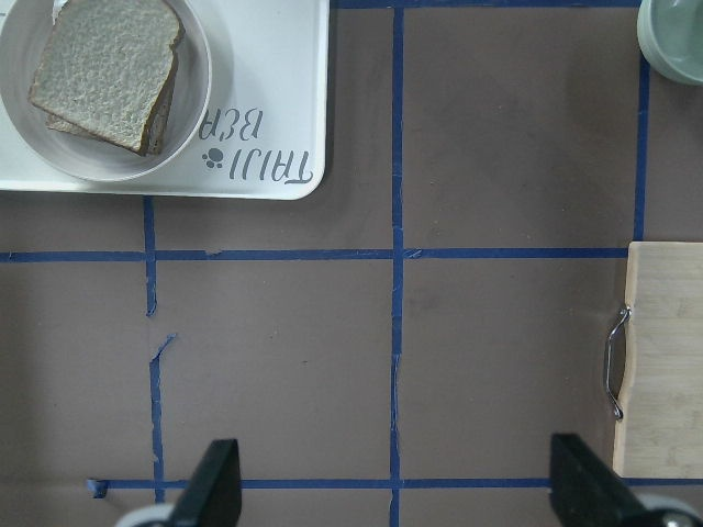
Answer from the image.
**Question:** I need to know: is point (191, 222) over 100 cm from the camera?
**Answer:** no

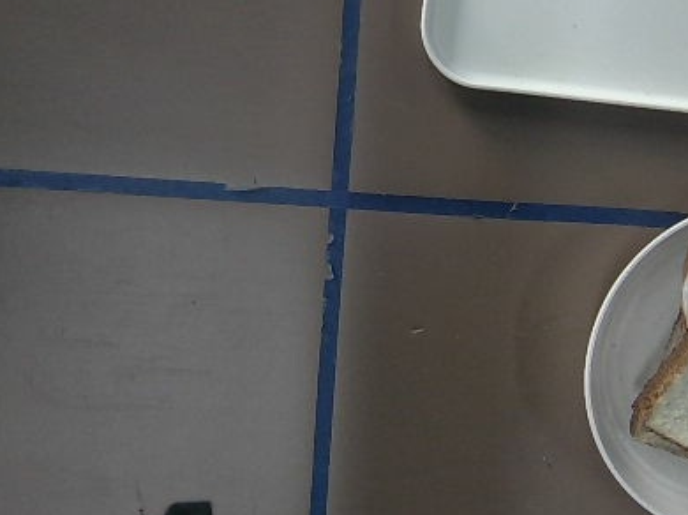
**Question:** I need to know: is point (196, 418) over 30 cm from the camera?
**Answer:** yes

